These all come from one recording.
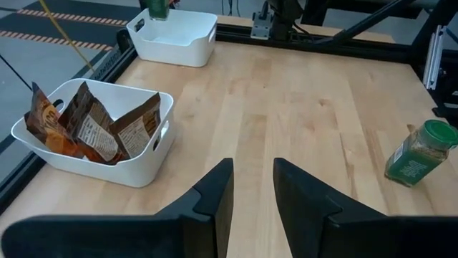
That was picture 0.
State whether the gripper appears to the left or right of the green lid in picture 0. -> left
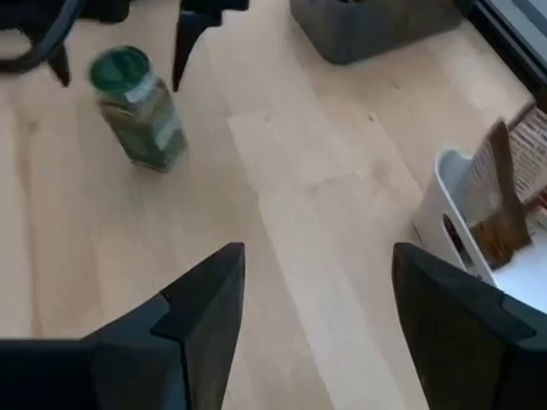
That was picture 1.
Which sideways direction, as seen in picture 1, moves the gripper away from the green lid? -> right
